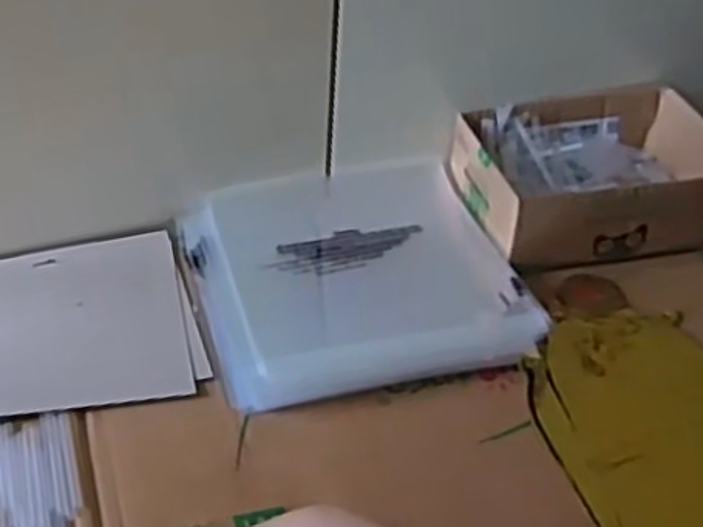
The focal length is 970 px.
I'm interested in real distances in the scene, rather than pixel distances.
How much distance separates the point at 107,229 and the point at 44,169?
0.074m

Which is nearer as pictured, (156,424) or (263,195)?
(156,424)

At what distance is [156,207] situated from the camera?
0.778 meters

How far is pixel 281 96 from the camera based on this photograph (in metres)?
0.756

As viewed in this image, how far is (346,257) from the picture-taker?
0.764m

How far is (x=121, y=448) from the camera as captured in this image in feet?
2.070

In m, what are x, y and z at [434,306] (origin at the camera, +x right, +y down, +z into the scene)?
(0.059, 0.032, 0.732)

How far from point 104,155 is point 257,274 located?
0.152 m

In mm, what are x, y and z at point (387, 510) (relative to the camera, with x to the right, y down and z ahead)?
(21, 153, 618)

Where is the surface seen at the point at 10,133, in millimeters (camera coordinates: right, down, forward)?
(-257, -99, 708)

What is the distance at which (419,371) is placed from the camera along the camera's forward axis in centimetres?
69.7

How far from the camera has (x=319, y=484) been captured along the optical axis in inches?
24.62

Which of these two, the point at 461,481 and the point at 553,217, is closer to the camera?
the point at 461,481

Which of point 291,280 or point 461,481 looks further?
point 291,280

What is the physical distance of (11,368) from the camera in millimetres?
675

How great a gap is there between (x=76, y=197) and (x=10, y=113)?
0.089m

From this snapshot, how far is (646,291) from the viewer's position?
800mm

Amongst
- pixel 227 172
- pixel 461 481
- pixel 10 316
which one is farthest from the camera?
pixel 227 172

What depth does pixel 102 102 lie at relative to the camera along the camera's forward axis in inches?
28.07

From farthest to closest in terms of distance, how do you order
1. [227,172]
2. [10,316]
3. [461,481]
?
[227,172] → [10,316] → [461,481]

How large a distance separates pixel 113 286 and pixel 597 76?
0.457 m

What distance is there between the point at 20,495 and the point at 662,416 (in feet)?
1.412

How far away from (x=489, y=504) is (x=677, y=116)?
393 millimetres
